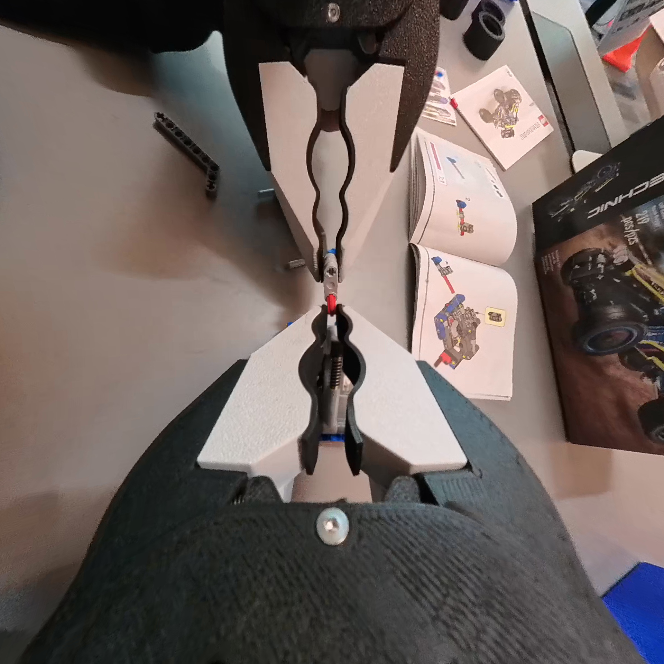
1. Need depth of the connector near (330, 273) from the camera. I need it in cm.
16.1 centimeters or so.
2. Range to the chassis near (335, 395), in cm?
It's about 15.0 centimeters away.
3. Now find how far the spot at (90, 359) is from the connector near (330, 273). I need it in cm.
Close to 14.4 centimeters.
